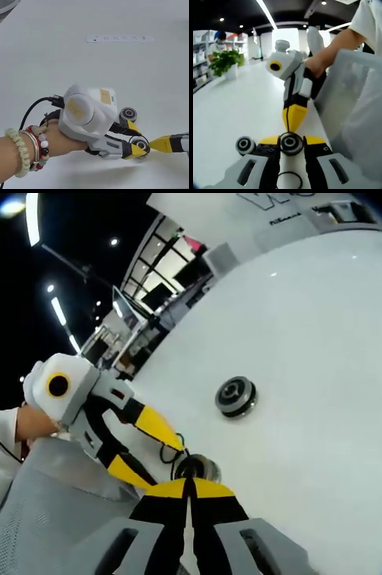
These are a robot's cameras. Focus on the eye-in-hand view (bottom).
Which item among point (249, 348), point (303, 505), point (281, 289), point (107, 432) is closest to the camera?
point (303, 505)

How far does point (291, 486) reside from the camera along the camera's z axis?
0.272ft

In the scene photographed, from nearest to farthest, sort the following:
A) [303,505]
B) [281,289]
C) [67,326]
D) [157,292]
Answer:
[303,505]
[281,289]
[157,292]
[67,326]

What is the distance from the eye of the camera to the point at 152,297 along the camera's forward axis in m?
2.462

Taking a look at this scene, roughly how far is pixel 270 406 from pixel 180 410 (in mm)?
141

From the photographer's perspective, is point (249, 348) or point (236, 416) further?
point (249, 348)

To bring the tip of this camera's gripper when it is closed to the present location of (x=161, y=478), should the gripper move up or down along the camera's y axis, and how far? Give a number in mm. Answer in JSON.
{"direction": "down", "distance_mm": 43}

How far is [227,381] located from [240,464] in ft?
0.286

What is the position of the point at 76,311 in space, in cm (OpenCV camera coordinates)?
(-278.0, -184.9, 315.0)

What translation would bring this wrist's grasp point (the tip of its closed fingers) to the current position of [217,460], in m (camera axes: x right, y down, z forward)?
(0.022, 0.001, 0.022)

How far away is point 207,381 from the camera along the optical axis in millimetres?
244

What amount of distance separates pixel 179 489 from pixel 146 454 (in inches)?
6.81

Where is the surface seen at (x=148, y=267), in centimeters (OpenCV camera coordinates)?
(-102.0, -287.8, 329.9)

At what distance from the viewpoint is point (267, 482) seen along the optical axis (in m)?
0.098

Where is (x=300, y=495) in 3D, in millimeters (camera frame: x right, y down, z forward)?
(72, 71, 73)

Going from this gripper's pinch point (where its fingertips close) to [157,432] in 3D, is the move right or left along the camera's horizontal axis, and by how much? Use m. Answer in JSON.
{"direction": "left", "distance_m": 0.030}

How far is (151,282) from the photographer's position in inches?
146.44

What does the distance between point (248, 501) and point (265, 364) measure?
144 millimetres

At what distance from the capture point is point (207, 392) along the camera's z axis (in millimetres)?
227

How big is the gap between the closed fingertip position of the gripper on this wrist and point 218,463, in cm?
2.9

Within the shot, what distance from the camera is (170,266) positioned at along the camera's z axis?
10.049 feet

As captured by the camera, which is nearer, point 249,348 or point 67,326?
point 249,348

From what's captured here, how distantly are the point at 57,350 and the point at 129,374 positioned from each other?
2357 millimetres

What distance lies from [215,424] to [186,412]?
0.215ft

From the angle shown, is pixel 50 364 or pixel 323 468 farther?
pixel 50 364

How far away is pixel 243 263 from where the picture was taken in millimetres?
837

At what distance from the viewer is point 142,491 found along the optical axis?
0.182 meters
